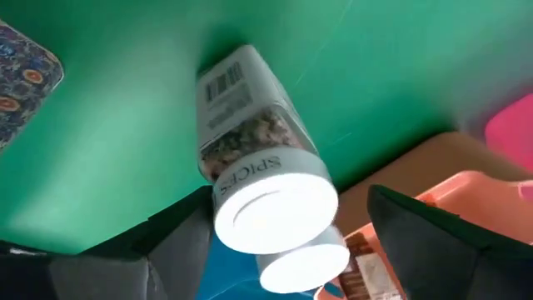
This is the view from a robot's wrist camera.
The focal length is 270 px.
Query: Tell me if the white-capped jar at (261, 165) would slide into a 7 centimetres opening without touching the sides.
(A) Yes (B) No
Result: (A) Yes
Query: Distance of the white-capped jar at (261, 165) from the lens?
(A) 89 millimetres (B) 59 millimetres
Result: (A) 89 millimetres
